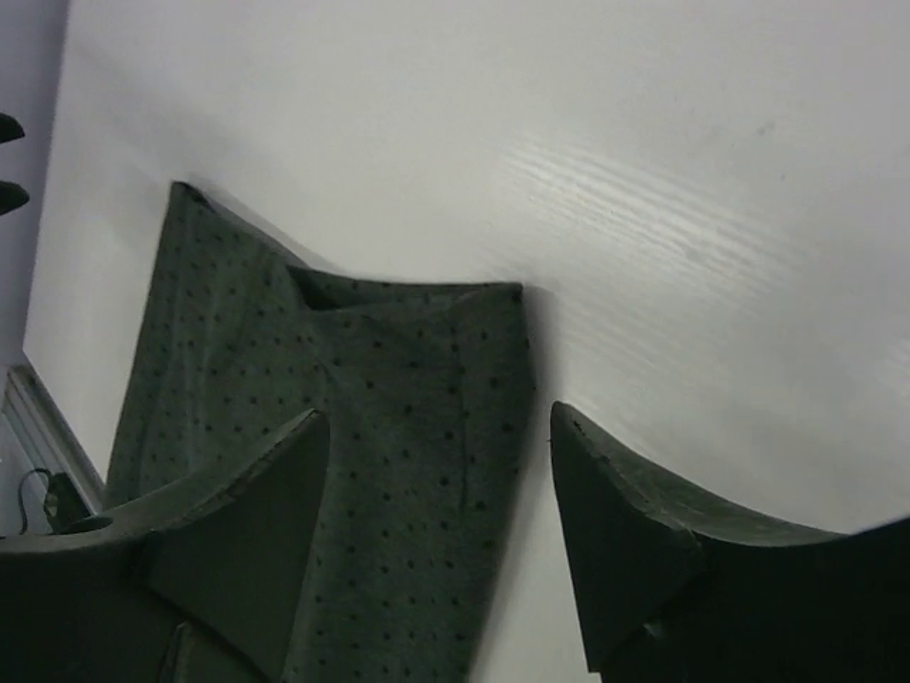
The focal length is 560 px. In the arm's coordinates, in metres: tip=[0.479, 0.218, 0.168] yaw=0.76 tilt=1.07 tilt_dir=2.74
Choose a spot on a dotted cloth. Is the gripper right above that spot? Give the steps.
Dotted cloth: at (253, 337)
Going straight down, the gripper lands at: (612, 393)
Offset right in the image ≈ -0.242 m
Offset up in the image ≈ 0.036 m
Image right, in the arm's axes = (cos(yaw), sin(yaw)) = (cos(0.76), sin(0.76)) = (0.725, 0.689)
Image up, in the arm's axes = (-sin(yaw), cos(yaw)) = (-0.689, 0.725)
Move = offset right × image right + offset up × image up = -0.242 × (0.725, 0.689) + 0.036 × (-0.689, 0.725) = (-0.200, -0.141) m
Goal = tip + move = (0.479, 0.218) + (-0.200, -0.141) = (0.279, 0.077) m
Length of the move = √((-0.200)² + (-0.141)²) = 0.245 m
Lined up (within 0.02 m)? 0.245 ≥ 0.02, so no
